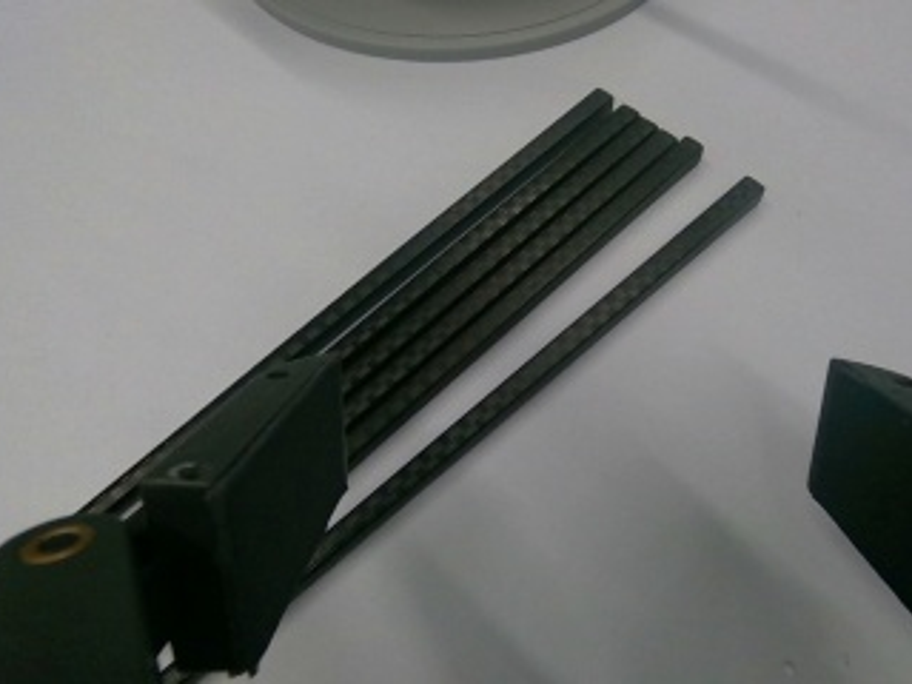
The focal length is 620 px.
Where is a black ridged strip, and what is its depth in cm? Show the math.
Location: (591, 326)
Edge pixels: (312, 564), (760, 184)
Size in the image = sqrt((760 - 312)^2 + (564 - 184)^2) = 587 px
Physical size ≈ 13.2 cm
Depth = focal length * physical size / size in the image = 620 * 13.2 / 587 = 13.9 cm
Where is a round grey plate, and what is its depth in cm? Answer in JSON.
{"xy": [508, 32], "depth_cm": 18.3}
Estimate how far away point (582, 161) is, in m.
0.157
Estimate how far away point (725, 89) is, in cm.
17.6
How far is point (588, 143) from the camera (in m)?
0.159
